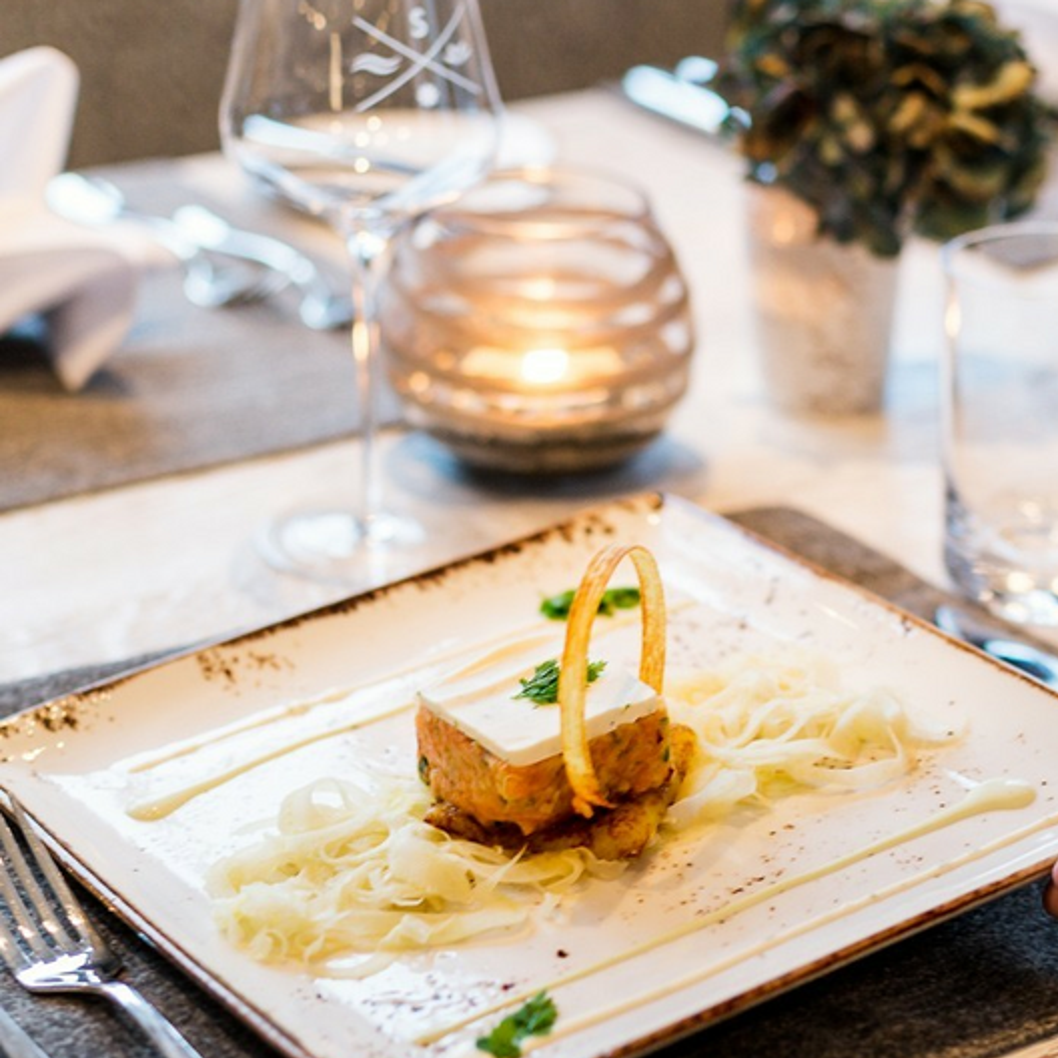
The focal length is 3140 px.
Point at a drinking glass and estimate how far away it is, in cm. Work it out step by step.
Pixel: (1046, 419)
Edges: (1042, 223), (1046, 624)
Size in pixels = sqrt((1046 - 1042)**2 + (624 - 223)**2) = 401 px
Physical size ~ 12.5 cm
Depth = focal length * physical size / size in pixels = 3140 * 12.5 / 401 = 97.9 cm
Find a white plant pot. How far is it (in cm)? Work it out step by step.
Pixel: (818, 309)
Edges: (776, 187), (852, 411)
Size in pixels = sqrt((852 - 776)**2 + (411 - 187)**2) = 237 px
Physical size ~ 8.5 cm
Depth = focal length * physical size / size in pixels = 3140 * 8.5 / 237 = 112.6 cm
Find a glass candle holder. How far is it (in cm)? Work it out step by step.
Pixel: (538, 323)
Edges: (389, 375), (678, 271)
Size in pixels = sqrt((678 - 389)**2 + (375 - 271)**2) = 307 px
Physical size ~ 10.3 cm
Depth = focal length * physical size / size in pixels = 3140 * 10.3 / 307 = 105.3 cm
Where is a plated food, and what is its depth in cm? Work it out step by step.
Pixel: (562, 740)
Edges: (457, 836), (662, 640)
Size in pixels = sqrt((662 - 457)**2 + (836 - 640)**2) = 284 px
Physical size ~ 7.2 cm
Depth = focal length * physical size / size in pixels = 3140 * 7.2 / 284 = 79.6 cm
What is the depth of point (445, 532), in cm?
104.0
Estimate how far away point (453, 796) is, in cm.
80.2
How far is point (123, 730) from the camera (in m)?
0.85
